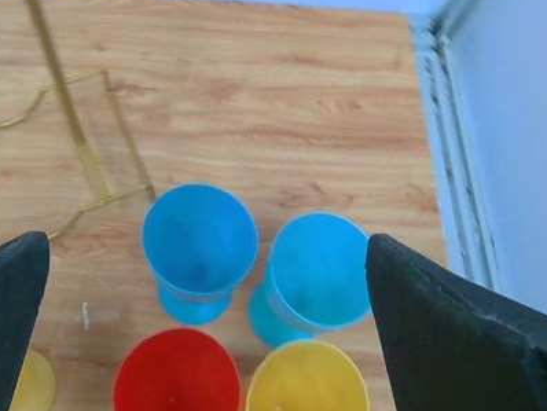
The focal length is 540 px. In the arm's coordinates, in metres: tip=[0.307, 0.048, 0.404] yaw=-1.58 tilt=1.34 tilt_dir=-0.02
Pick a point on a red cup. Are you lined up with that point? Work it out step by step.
Red cup: pixel (179, 384)
Spot straight below the gripper: (189, 367)
Offset right in the image ≈ -0.006 m
Offset up in the image ≈ -0.010 m
Image right, in the arm's axes = (cos(yaw), sin(yaw)) = (cos(-1.58), sin(-1.58)) = (-0.009, -1.000)
Image up, in the arm's axes = (-sin(yaw), cos(yaw)) = (1.000, -0.009)
Move = offset right · image right + offset up · image up = -0.006 · (-0.009, -1.000) + (-0.010) · (1.000, -0.009) = (-0.010, 0.006) m
Goal = tip + move = (0.307, 0.048) + (-0.010, 0.006) = (0.297, 0.054) m
Distance to move = √((-0.010)² + 0.006²) = 0.012 m
Lined up (within 0.02 m)? 0.012 < 0.02, so yes
